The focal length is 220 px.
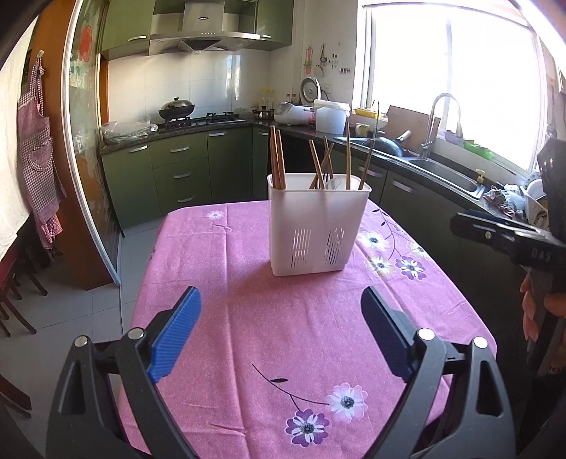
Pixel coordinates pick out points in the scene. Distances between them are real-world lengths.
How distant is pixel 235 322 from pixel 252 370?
0.076 meters

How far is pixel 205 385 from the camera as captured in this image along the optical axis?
201 mm

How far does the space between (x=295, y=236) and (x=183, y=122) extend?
5.925 ft

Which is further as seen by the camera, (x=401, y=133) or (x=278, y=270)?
(x=401, y=133)

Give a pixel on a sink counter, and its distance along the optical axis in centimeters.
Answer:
[442, 173], 93.1 centimeters

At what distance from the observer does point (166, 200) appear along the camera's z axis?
1646mm

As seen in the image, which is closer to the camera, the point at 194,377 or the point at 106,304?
the point at 194,377

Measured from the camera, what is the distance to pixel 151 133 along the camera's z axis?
4.503 ft

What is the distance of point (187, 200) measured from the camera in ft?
5.762

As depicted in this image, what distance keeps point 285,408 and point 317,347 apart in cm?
9.5

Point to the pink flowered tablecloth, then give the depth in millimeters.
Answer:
(248, 318), 290 millimeters

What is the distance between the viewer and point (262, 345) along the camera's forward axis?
0.255 meters

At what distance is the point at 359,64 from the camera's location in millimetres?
1248

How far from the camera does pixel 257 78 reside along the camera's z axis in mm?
1956

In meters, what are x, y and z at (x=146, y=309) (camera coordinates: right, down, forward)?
(-0.209, 0.120, 0.278)

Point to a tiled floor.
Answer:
[88,311]

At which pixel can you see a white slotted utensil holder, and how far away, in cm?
(317,226), 30.8 cm

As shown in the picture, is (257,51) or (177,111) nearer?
(177,111)

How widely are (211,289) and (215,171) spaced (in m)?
1.624

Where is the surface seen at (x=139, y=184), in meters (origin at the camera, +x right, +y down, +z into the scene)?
(-1.114, -0.377, 1.435)

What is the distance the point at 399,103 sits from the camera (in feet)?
3.986
